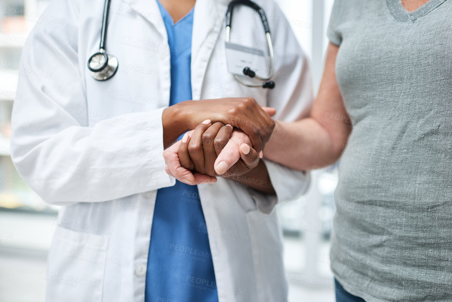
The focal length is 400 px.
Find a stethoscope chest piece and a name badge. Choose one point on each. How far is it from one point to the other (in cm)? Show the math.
Stethoscope chest piece: at (102, 66), depth: about 66.5 cm
Name badge: at (246, 60), depth: about 75.7 cm
Gap in the image plane: about 24.4 cm
Depth gap = 75.7 - 66.5 = 9.2 cm
Distance = sqrt(gap in the image plane^2 + depth gap^2) = sqrt(24.4^2 + 9.2^2) = 26.1 cm
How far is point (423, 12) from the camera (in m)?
0.602
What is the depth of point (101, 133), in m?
0.648
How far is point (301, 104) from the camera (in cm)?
82.2
